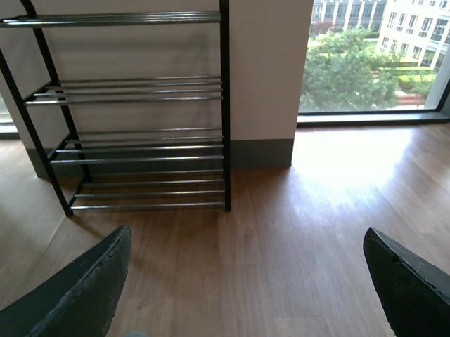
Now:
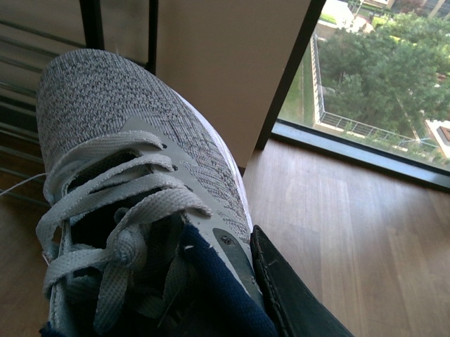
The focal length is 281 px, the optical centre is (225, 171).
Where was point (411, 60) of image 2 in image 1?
[347, 67]
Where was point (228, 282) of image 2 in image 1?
on the gripper
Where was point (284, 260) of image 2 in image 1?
on the gripper
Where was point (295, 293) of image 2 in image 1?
on the gripper
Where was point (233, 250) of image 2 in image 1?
on the gripper
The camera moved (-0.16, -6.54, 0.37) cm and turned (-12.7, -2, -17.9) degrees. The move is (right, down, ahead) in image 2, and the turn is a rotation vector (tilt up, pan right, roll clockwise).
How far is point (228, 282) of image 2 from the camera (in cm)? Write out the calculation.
Match in image 1: it moves with the camera, so can't triangulate
Depth: about 6.6 cm
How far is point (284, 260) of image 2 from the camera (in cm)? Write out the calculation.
Match in image 1: it moves with the camera, so can't triangulate
Depth: about 7.6 cm
